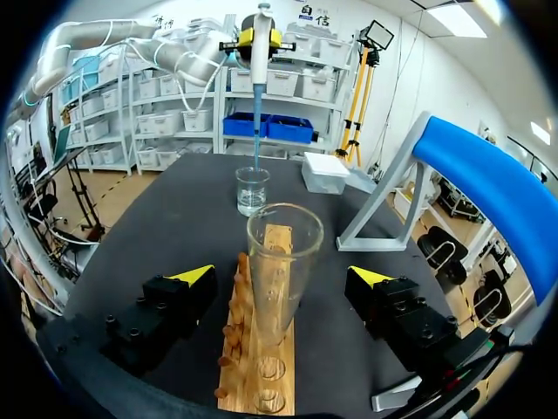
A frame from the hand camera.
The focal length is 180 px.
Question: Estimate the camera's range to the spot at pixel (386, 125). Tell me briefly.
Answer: Depth: 200 centimetres.

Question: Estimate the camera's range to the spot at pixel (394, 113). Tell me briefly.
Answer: Depth: 193 centimetres.

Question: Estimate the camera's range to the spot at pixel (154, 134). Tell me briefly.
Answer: Depth: 156 centimetres.

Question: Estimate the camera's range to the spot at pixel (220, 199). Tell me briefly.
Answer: Depth: 41 centimetres.

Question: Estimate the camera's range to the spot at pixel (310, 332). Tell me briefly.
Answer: Depth: 19 centimetres.

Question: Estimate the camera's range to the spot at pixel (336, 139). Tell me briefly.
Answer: Depth: 167 centimetres.

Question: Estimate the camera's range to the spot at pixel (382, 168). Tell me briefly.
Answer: Roughly 239 centimetres from the viewpoint.

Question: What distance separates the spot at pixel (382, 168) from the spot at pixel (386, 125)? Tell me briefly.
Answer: My estimate is 65 centimetres.

